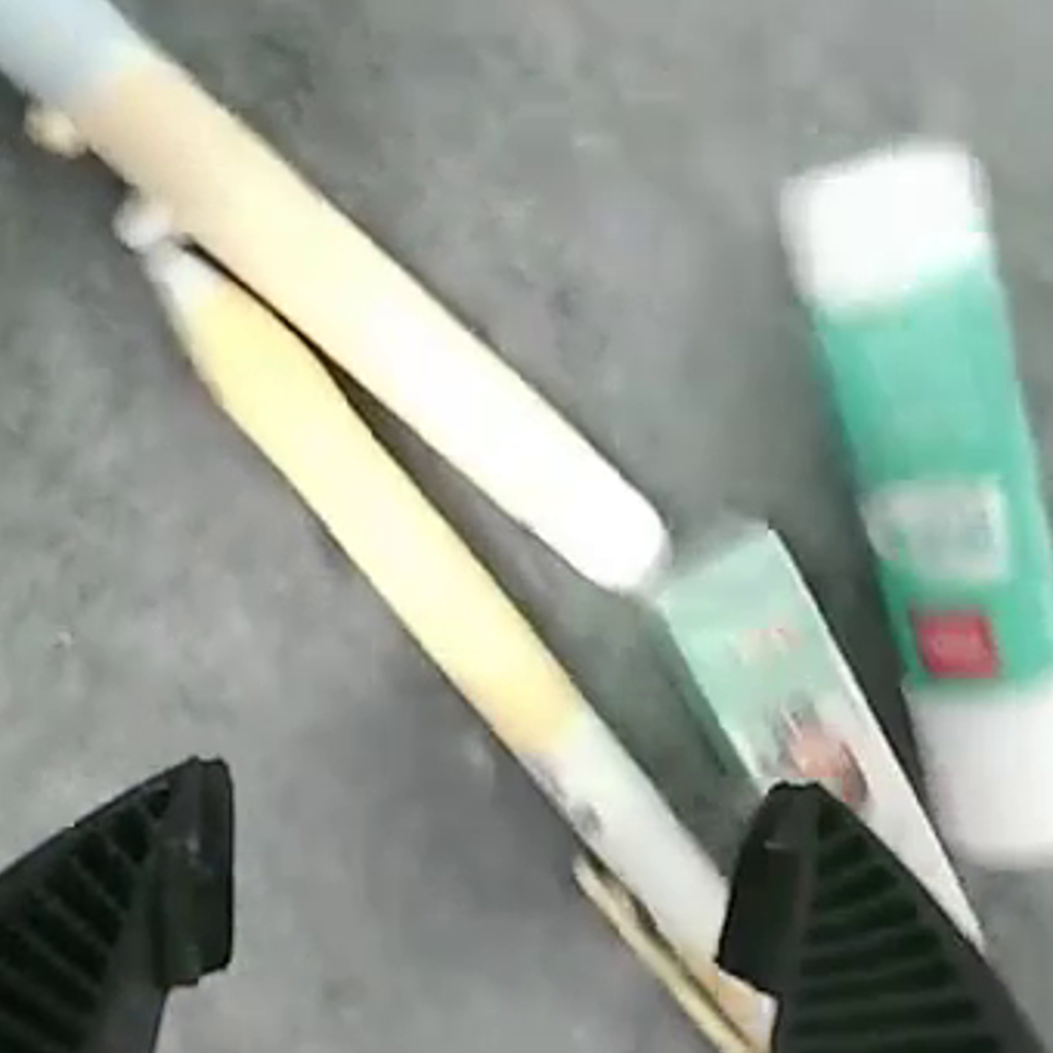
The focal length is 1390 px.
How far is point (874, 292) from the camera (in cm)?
15.7
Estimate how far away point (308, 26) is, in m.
0.16
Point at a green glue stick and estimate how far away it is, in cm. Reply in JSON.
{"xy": [939, 503], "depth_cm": 16.1}
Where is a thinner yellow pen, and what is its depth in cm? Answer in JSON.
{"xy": [385, 534], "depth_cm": 16.0}
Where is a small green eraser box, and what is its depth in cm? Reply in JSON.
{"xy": [760, 667], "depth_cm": 16.3}
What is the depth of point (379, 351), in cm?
15.4
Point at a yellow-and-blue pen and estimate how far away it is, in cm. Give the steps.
Pixel: (264, 209)
Edge pixels: (173, 224), (255, 135)
Size in pixels = sqrt((255 - 173)**2 + (224 - 135)**2) = 121 px
True size ~ 1.3 cm
Depth = focal length * true size / size in pixels = 1390 * 1.3 / 121 = 14.9 cm
